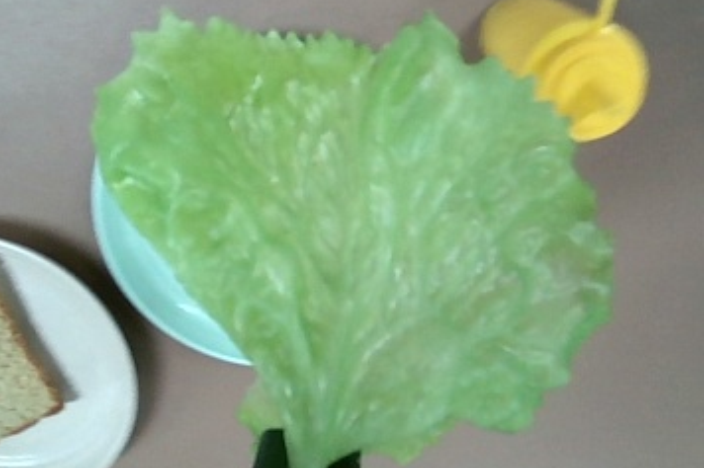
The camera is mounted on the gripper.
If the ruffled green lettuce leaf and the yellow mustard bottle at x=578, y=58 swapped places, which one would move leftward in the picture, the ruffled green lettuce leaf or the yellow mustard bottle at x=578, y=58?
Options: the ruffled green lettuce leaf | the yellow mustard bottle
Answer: the yellow mustard bottle
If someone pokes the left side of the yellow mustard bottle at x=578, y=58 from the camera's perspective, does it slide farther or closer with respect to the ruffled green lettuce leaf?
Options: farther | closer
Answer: farther
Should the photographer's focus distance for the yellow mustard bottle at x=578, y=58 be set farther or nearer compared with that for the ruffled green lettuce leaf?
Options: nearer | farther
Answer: farther
